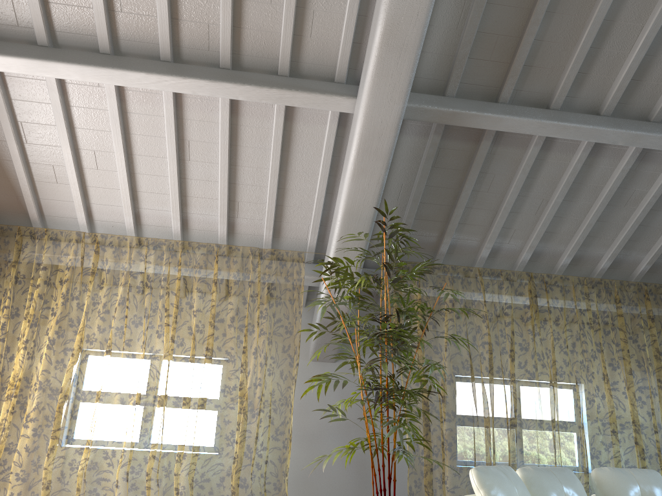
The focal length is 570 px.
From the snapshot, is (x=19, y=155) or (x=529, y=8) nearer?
(x=529, y=8)

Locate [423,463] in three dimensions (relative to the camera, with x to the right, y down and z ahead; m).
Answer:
(1.62, 3.80, 10.10)

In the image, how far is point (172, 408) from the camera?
12.2m

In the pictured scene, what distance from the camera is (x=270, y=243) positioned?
18.1 feet

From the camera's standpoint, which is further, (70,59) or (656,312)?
(656,312)

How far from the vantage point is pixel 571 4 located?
399 centimetres

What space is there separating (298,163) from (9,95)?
231 centimetres

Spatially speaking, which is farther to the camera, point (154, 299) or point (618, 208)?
point (154, 299)

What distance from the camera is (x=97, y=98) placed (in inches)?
175

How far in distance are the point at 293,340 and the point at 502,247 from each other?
712cm

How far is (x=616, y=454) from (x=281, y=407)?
295 inches

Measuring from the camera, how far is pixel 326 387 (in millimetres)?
4079

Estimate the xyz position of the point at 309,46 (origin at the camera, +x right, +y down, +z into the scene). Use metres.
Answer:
(-0.15, -1.47, 4.18)

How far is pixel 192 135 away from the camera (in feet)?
15.5

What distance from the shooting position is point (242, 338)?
1241cm

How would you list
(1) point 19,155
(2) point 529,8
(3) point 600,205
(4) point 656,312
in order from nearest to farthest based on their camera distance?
(2) point 529,8 → (1) point 19,155 → (3) point 600,205 → (4) point 656,312

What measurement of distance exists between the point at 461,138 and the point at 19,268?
12476 mm

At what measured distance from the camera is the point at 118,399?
12444mm

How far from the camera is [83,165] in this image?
4907 millimetres

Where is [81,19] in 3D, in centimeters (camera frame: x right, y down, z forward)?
(-175, -160, 401)

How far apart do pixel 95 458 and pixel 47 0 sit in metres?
10.6

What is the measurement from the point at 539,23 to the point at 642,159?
1.75m

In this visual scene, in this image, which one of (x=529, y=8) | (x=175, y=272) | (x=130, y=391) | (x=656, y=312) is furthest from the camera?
(x=175, y=272)
